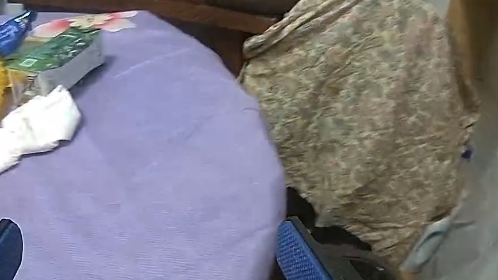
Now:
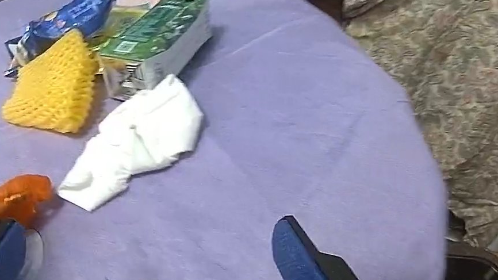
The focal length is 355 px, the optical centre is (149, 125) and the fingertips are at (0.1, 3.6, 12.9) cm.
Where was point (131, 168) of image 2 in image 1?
[21, 148]
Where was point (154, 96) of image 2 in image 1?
[45, 100]
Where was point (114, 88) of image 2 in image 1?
[18, 96]
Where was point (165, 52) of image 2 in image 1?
[58, 68]
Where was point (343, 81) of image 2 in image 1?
[199, 94]
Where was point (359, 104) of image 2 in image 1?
[208, 110]
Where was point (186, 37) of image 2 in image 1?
[77, 59]
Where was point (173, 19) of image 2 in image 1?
[69, 45]
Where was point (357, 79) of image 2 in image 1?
[211, 93]
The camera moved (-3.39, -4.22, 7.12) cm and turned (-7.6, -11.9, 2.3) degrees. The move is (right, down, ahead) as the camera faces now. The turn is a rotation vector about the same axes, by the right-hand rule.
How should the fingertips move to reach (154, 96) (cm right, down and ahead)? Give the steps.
Match in image 1: (45, 100)
Lens distortion: small
Without the rotation = (45, 100) rotated by (7.6, 11.9, -2.3) degrees = (119, 56)
Disparity in y = 56 - 96 = -40 px
Pixels from centre = 56 - 125 = -69 px
Depth = (focal length * move down - pixels from centre * move ahead) / disparity = (355 * (-4.22) - (-69) * 7.12) / (-40) = (-1498.1 - (-491.28)) / (-40) = -1006.82 / (-40) = 25.2 cm
Right of the camera = (x - centre x) * depth / focal length = (154 - 149) * 25.2 / 355 = 0.4 cm
Down from the camera = (y - centre y) * depth / focal length = (96 - 125) * 25.2 / 355 = -2.1 cm
From the fingertips = (right, down, depth) - fingertips = (0.4, -2.1, 25.2) - (0.1, 3.6, 12.9) = (0.3, -5.7, 12.3) cm
Between the fingers? no
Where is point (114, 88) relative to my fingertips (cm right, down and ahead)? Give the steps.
Match in image 1: (18, 96)
Lens distortion: small
Without the rotation = (18, 96) rotated by (7.6, 11.9, -2.3) degrees = (93, 54)
Disparity in y = 54 - 88 = -34 px
Pixels from centre = 54 - 125 = -71 px
Depth = (focal length * move down - pixels from centre * move ahead) / disparity = (355 * (-4.22) - (-71) * 7.12) / (-34) = (-1498.1 - (-505.52)) / (-34) = -992.58 / (-34) = 29.2 cm
Right of the camera = (x - centre x) * depth / focal length = (114 - 149) * 29.2 / 355 = -2.9 cm
Down from the camera = (y - centre y) * depth / focal length = (88 - 125) * 29.2 / 355 = -3.0 cm
From the fingertips = (right, down, depth) - fingertips = (-2.9, -3.0, 29.2) - (0.1, 3.6, 12.9) = (-3.0, -6.6, 16.3) cm
Between the fingers? no
